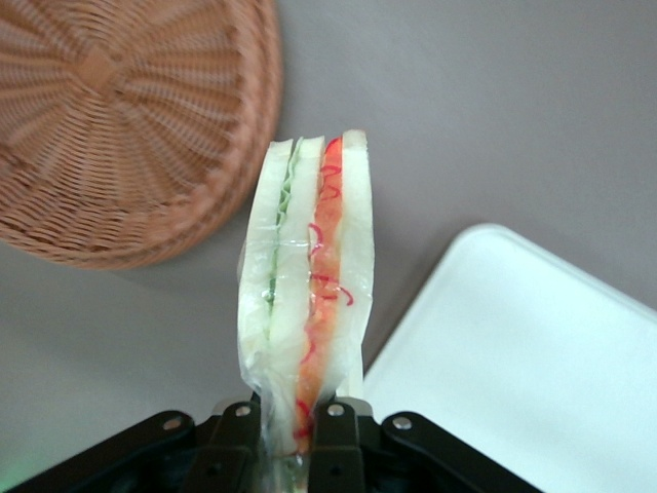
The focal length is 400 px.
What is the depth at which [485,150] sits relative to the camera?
1.063ft

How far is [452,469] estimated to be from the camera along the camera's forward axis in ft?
0.297

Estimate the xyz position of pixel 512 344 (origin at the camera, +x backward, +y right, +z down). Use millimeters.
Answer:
(-371, 170, 87)

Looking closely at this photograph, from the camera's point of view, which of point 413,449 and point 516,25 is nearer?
point 413,449

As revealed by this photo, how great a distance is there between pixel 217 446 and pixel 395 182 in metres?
0.274

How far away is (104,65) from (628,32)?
1.299 ft

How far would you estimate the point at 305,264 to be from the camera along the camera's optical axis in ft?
0.488

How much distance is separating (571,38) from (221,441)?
13.95 inches

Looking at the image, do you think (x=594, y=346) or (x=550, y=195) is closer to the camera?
(x=550, y=195)

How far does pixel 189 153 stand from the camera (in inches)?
12.59

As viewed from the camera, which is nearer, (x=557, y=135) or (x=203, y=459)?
(x=203, y=459)

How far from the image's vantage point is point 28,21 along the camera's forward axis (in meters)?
0.299

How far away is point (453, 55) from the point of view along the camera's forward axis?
30.5 cm

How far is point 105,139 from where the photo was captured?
0.321 metres

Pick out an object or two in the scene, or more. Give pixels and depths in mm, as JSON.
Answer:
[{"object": "tray", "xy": [534, 370], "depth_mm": 378}, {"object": "sandwich", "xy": [308, 298], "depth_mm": 142}]

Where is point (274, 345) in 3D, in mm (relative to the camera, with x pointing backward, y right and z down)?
(-136, -19, 32)

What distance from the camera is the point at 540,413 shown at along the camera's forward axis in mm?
391

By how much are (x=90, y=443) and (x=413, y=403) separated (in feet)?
1.147
